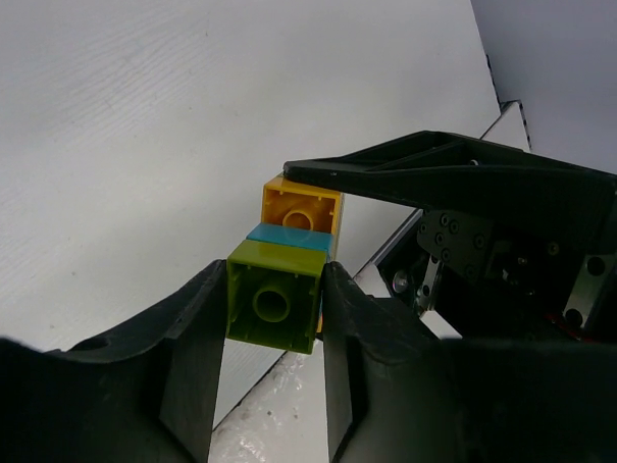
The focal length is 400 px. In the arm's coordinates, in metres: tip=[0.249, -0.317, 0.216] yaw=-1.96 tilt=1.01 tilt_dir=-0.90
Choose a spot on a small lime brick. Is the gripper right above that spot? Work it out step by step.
Small lime brick: at (275, 302)
Where the gripper would land: (272, 269)
Offset right in the image ≈ -0.006 m
Offset up in the image ≈ -0.010 m
Image right, in the arm's axes = (cos(yaw), sin(yaw)) = (cos(-1.96), sin(-1.96)) = (-0.379, -0.925)
Image up, in the arm's axes = (-sin(yaw), cos(yaw)) = (0.925, -0.379)
Move = offset right × image right + offset up × image up = -0.006 × (-0.379, -0.925) + (-0.010) × (0.925, -0.379) = (-0.007, 0.009) m
New position = tip + move = (0.249, -0.317) + (-0.007, 0.009) = (0.242, -0.308) m
Length of the move = √((-0.007)² + 0.009²) = 0.011 m
Lined up (within 0.02 m)? 0.011 < 0.02, so yes
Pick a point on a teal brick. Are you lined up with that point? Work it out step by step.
Teal brick: at (291, 239)
Where the gripper would land: (272, 269)
Offset right in the image ≈ 0.007 m
Offset up in the image ≈ 0.012 m
Image right, in the arm's axes = (cos(yaw), sin(yaw)) = (cos(-1.96), sin(-1.96)) = (-0.379, -0.925)
Image up, in the arm's axes = (-sin(yaw), cos(yaw)) = (0.925, -0.379)
Move = offset right × image right + offset up × image up = 0.007 × (-0.379, -0.925) + 0.012 × (0.925, -0.379) = (0.008, -0.011) m
New position = tip + move = (0.249, -0.317) + (0.008, -0.011) = (0.257, -0.328) m
Length of the move = √(0.008² + (-0.011)²) = 0.014 m
Lined up (within 0.02 m)? 0.014 < 0.02, so yes
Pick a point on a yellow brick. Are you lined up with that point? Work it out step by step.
Yellow brick: at (301, 210)
Where the gripper would land: (272, 269)
Offset right in the image ≈ 0.018 m
Offset up in the image ≈ 0.022 m
Image right, in the arm's axes = (cos(yaw), sin(yaw)) = (cos(-1.96), sin(-1.96)) = (-0.379, -0.925)
Image up, in the arm's axes = (-sin(yaw), cos(yaw)) = (0.925, -0.379)
Move = offset right × image right + offset up × image up = 0.018 × (-0.379, -0.925) + 0.022 × (0.925, -0.379) = (0.014, -0.025) m
New position = tip + move = (0.249, -0.317) + (0.014, -0.025) = (0.263, -0.342) m
Length of the move = √(0.014² + (-0.025)²) = 0.029 m
Lined up (within 0.02 m)? 0.029 ≥ 0.02, so no
